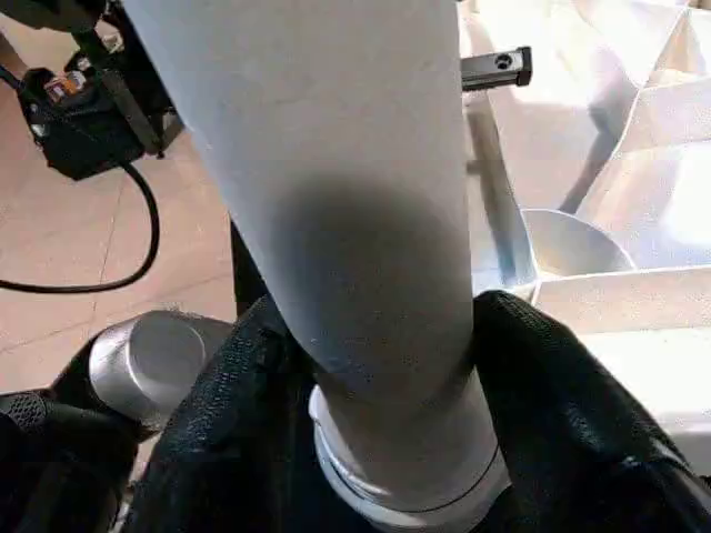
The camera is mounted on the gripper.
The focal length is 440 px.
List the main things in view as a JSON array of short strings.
["white cylindrical object", "black gripper fingers", "white compartmented tray", "black cable", "black bag-like object", "silver cylinder", "tiled floor"]

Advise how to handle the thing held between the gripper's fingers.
Grip its sides firmly but gently.

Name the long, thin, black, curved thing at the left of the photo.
A cable

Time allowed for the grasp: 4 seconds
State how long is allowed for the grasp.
4 seconds

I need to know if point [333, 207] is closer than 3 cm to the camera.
no

